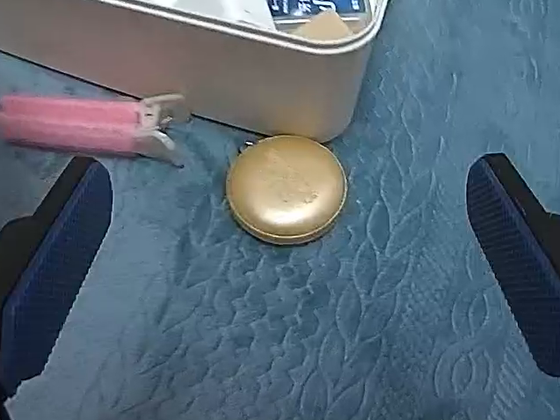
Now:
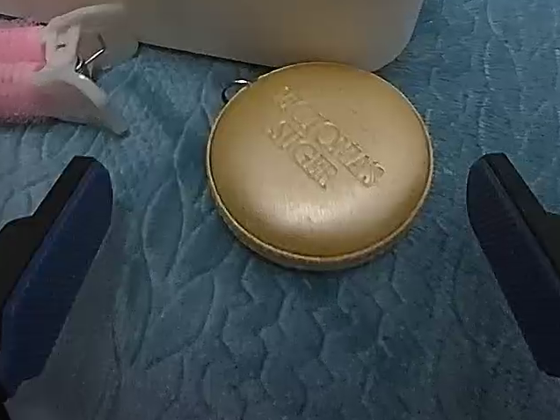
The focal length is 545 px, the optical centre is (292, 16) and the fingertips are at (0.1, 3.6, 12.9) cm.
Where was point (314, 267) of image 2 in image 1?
[278, 242]
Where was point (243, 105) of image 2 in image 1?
[249, 155]
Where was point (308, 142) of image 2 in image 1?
[280, 178]
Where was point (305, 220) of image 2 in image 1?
[274, 217]
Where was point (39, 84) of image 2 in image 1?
[136, 136]
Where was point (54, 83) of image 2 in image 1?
[146, 136]
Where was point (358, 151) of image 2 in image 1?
[305, 185]
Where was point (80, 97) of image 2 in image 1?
[160, 144]
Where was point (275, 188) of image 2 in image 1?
[261, 200]
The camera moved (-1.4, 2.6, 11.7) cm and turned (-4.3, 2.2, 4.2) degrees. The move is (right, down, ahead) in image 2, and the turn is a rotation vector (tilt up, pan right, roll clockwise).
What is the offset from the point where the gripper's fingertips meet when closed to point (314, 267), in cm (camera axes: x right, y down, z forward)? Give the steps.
Same point in image 1: (278, 242)
Lens distortion: too large to triangulate
Depth by eye ≈ 11.0 cm
Right of the camera ≈ 0.5 cm
Down from the camera ≈ 5.5 cm
Offset = (right, down, depth) - fingertips = (0.5, 5.5, 11.0) - (0.1, 3.6, 12.9) = (0.4, 1.9, -1.9) cm
If I closed now, would that point be between the fingertips? maybe
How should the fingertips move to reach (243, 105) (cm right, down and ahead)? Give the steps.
Same point in image 1: (249, 155)
Lens distortion: too large to triangulate
Depth by eye ≈ 12.9 cm
Right of the camera = (x - centre x) · depth / focal length = (243 - 292) · 12.9 / 545 = -1.2 cm
Down from the camera = (y - centre y) · depth / focal length = (105 - 16) · 12.9 / 545 = 2.1 cm
Offset = (right, down, depth) - fingertips = (-1.2, 2.1, 12.9) - (0.1, 3.6, 12.9) = (-1.3, -1.5, 0.0) cm
If I closed now, would that point be between the fingertips? maybe
